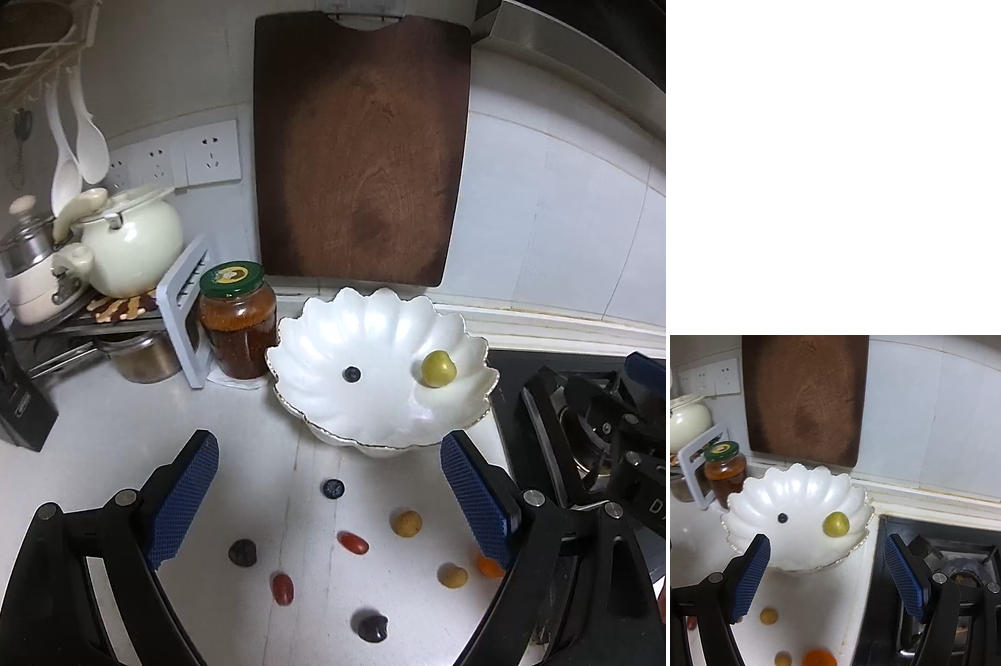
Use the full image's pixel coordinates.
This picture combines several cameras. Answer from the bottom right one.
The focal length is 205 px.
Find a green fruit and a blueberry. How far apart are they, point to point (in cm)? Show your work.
Green fruit: pixel (836, 524), depth: about 36.3 cm
Blueberry: pixel (783, 517), depth: about 40.8 cm
Gap in the image plane: about 10.6 cm
Depth gap = 40.8 - 36.3 = 4.5 cm
Straight-line distance = sqrt(gap in the image plane^2 + depth gap^2) = sqrt(10.6^2 + 4.5^2) = 11.5 cm
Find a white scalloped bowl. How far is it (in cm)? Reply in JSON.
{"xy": [798, 491], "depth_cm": 47.8}
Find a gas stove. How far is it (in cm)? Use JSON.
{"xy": [973, 568], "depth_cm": 25.8}
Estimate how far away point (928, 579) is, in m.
0.071
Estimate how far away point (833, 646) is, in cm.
21.8
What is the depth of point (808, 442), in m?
0.430
